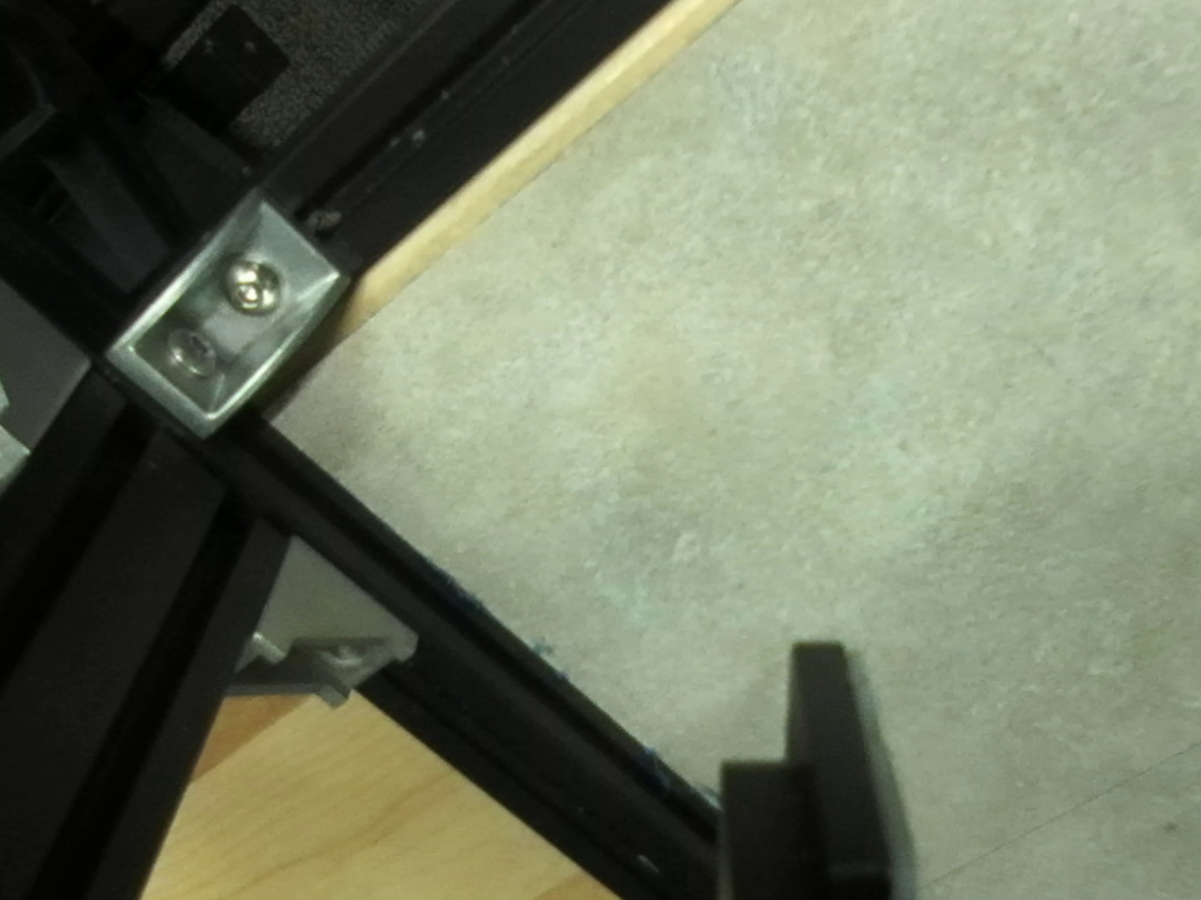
I'd like the real length of the metal bracket located at (248, 300), please. In millimeters, please. No need to be exact. Answer: 34mm.
Give me the range from the camera to the metal bracket located at (248, 300). In millimeters, please. No need to be exact. Answer: 230mm.
